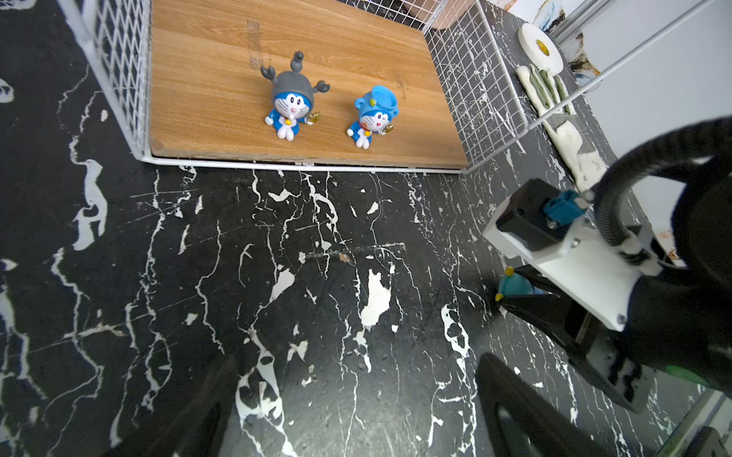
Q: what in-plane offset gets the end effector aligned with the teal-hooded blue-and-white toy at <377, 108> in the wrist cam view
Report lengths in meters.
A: 0.015 m right; 0.073 m up
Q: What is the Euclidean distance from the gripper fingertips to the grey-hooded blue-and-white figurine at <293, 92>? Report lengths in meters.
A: Roughly 0.155 m
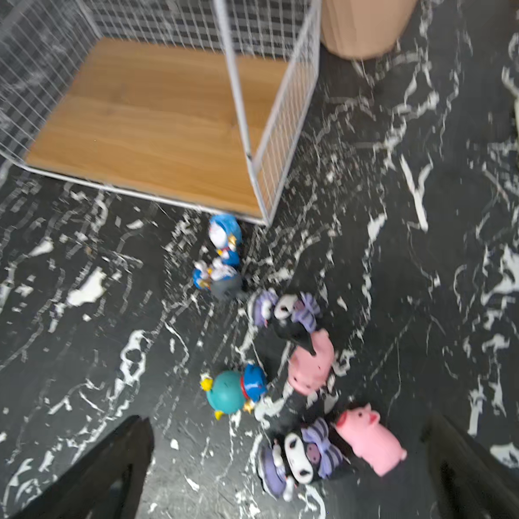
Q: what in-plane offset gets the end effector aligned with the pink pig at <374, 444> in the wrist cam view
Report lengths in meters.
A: 0.058 m right; 0.107 m down
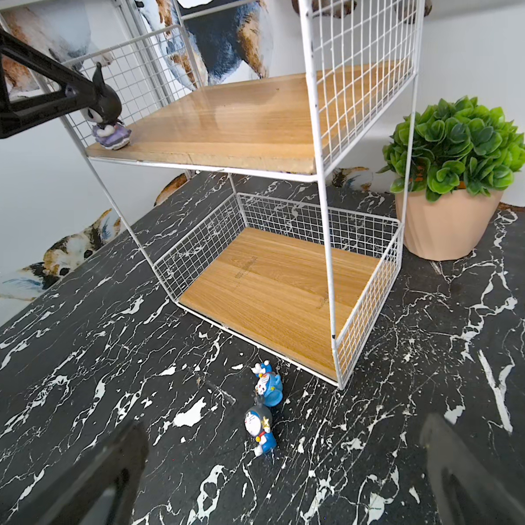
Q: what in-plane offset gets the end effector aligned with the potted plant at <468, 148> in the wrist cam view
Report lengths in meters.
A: 0.188 m right; 0.054 m up
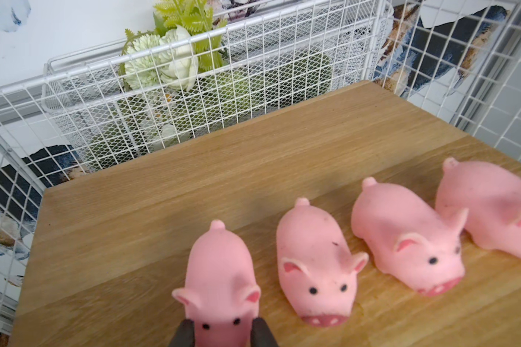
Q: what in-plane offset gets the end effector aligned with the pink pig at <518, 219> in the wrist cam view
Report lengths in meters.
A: 0.115 m right; 0.034 m up
